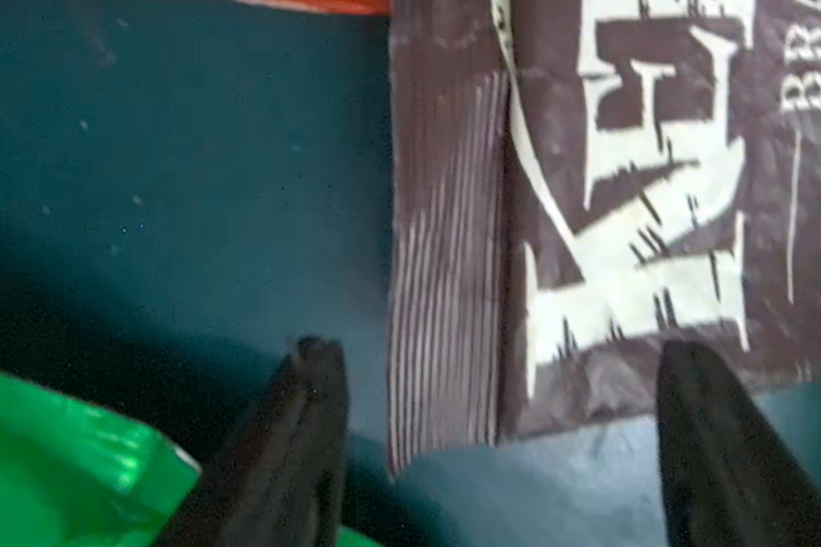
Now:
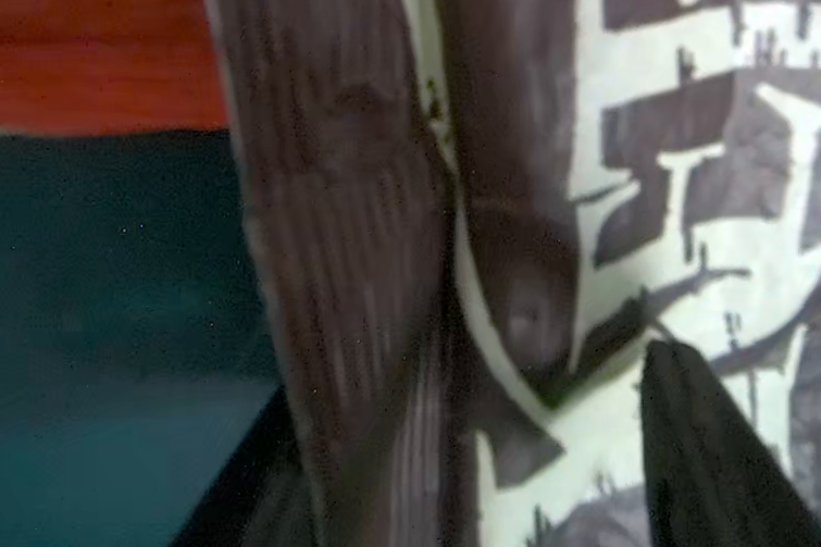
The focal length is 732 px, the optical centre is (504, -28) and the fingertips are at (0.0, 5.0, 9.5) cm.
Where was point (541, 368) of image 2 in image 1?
[566, 199]
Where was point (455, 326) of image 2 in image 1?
[511, 157]
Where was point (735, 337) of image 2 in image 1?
[695, 215]
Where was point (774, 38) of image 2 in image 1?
out of view
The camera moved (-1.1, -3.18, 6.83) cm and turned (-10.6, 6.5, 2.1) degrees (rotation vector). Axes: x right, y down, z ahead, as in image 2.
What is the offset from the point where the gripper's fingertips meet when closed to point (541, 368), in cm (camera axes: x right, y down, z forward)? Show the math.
Match in image 1: (566, 199)
Lens distortion: small
Corrected for the turn = (566, 199) rotated by (10.6, -6.5, -2.1) degrees = (487, 56)
Parallax in y = 56 - 368 = -312 px
Pixels from centre = 56 - (-28) = 84 px
Depth = (focal length × move down - pixels from centre × move ahead) / parallax = (732 × (-3.18) - 84 × 6.83) / (-312) = (-2327.76 - 573.72) / (-312) = -2901.48 / (-312) = 9.3 cm
Right of the camera ≈ 0.5 cm
Down from the camera ≈ 4.7 cm
From the fingertips = (right, down, depth) - fingertips = (0.5, 4.7, 9.3) - (0.0, 5.0, 9.5) = (0.5, -0.3, -0.2) cm
If I closed now, would that point be between the fingertips? yes
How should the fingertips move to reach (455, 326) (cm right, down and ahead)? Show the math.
Match in image 1: (511, 157)
Lens distortion: small
Corrected for the turn = (511, 157) rotated by (10.6, -6.5, -2.1) degrees = (433, 19)
Parallax in y = 19 - 326 = -307 px
Pixels from centre = 19 - (-28) = 47 px
Depth = (focal length × move down - pixels from centre × move ahead) / parallax = (732 × (-3.18) - 47 × 6.83) / (-307) = (-2327.76 - 321.01) / (-307) = -2648.77 / (-307) = 8.6 cm
Right of the camera ≈ -0.6 cm
Down from the camera ≈ 3.9 cm
From the fingertips = (right, down, depth) - fingertips = (-0.6, 3.9, 8.6) - (0.0, 5.0, 9.5) = (-0.6, -1.1, -0.9) cm
If I closed now, would that point be between the fingertips? maybe
